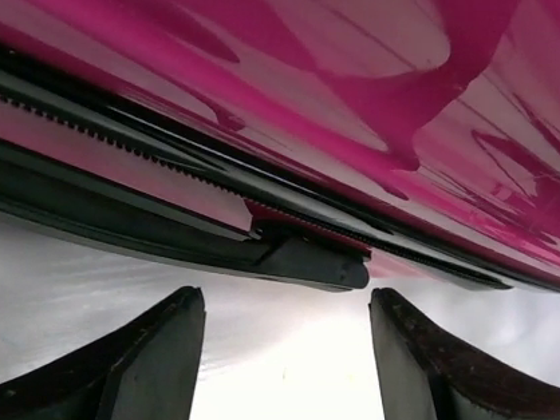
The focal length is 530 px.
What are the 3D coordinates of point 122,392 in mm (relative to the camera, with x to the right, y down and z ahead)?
(-26, 31, 87)

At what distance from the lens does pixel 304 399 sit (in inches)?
10.95

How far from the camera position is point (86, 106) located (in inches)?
3.18

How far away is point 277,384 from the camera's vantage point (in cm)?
26.7

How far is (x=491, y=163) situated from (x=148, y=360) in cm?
7.4

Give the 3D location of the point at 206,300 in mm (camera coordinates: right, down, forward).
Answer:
(-34, 42, 245)

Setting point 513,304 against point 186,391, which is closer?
point 186,391

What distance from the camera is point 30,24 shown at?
0.065 m

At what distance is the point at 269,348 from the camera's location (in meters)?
0.267

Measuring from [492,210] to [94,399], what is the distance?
0.089m

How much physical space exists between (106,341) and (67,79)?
5.1cm

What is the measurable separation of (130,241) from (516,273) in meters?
0.120

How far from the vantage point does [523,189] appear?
0.338ft

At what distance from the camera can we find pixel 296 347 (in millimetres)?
280

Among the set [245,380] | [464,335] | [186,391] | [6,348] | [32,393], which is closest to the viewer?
[32,393]

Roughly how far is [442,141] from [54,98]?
60mm

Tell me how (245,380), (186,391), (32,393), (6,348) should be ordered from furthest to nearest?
(245,380) → (6,348) → (186,391) → (32,393)

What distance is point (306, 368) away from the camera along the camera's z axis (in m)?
0.282

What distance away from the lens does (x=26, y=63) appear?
0.242 ft

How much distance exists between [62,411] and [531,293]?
533mm

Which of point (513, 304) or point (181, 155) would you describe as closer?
point (181, 155)

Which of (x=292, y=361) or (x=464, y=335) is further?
(x=464, y=335)

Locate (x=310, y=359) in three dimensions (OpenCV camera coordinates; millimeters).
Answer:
(17, 82, 285)
